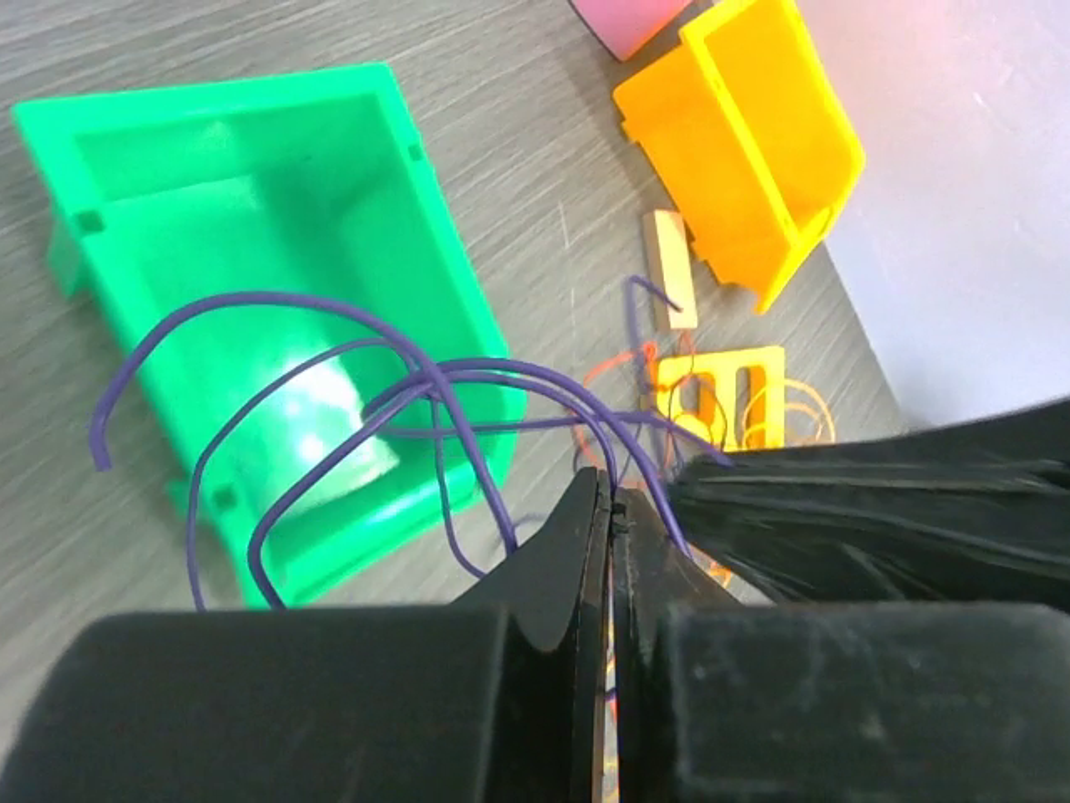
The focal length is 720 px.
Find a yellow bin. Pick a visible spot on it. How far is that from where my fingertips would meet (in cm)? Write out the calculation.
Where the fingertips would meet: at (608, 492), depth ~ 14.9 cm
Yellow bin: at (734, 116), depth ~ 40.8 cm
Forward = object depth - fingertip depth = 40.8 - 14.9 = 25.9 cm
Right of the fingertips ~ 6.6 cm
Down from the fingertips ~ -18.1 cm
Total distance = sqrt(forward**2 + right**2 + down**2) = sqrt(25.9**2 + 6.6**2 + (-18.1)**2) = 32.3 cm
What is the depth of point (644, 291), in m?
0.459
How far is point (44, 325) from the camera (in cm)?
25.7
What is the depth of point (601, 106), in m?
0.448
